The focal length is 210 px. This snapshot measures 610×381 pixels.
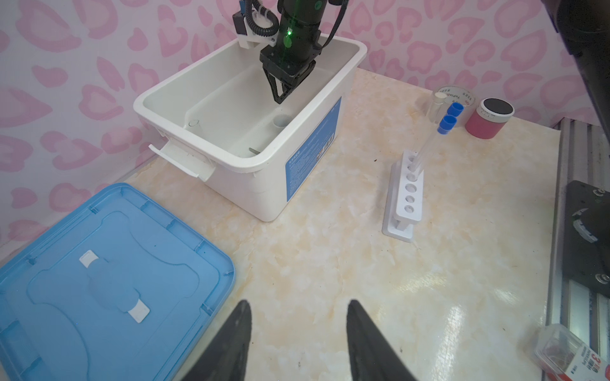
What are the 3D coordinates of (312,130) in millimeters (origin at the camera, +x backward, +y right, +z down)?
(-315, 23, -82)

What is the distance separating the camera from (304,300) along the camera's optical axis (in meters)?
0.307

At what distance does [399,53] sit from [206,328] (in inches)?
30.98

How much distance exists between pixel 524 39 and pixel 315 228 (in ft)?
2.016

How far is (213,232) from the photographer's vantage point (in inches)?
14.73

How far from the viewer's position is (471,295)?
0.302 meters

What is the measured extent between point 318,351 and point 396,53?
742 mm

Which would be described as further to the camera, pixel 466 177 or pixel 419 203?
pixel 466 177

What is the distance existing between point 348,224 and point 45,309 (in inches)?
18.58

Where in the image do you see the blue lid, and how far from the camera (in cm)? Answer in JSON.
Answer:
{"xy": [115, 280], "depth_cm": 32.9}

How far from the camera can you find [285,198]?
0.358 metres

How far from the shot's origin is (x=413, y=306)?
297mm

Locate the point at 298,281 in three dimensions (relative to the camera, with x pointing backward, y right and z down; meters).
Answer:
(-0.323, 0.003, 0.129)

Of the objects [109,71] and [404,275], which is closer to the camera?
[404,275]

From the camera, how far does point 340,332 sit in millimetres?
284

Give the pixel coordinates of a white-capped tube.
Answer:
(440,95)

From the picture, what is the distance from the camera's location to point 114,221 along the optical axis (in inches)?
15.29

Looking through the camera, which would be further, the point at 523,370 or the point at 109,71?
the point at 109,71

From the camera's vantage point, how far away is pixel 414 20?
57.2cm
